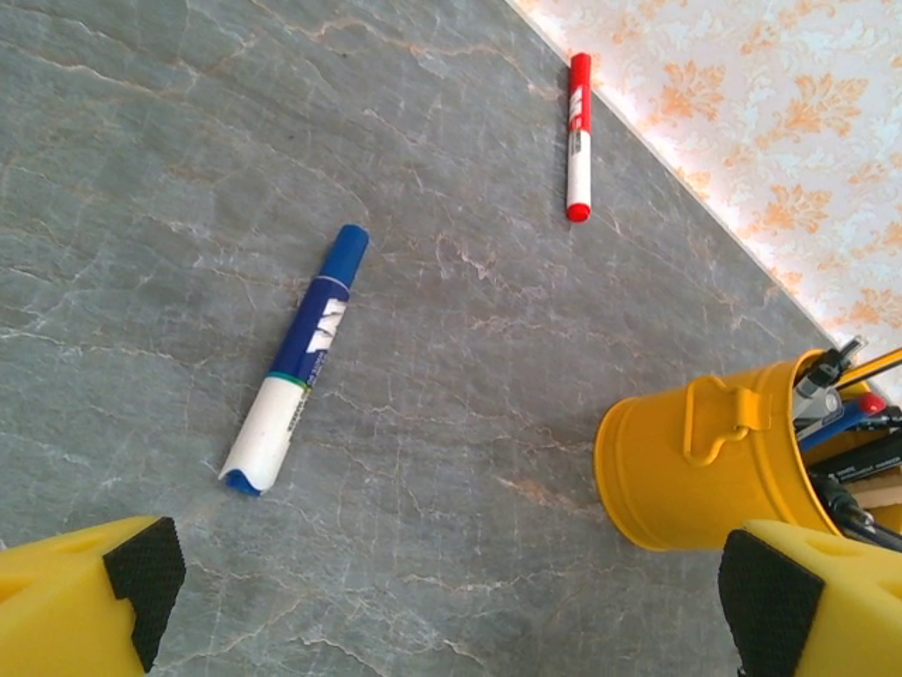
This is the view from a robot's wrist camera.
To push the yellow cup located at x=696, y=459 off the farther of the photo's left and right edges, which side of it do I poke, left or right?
Right.
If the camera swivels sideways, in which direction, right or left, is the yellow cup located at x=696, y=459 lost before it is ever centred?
Left.
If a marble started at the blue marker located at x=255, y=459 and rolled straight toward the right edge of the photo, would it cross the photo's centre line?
Yes.
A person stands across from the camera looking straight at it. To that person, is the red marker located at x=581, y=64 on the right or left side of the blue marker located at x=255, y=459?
Left.
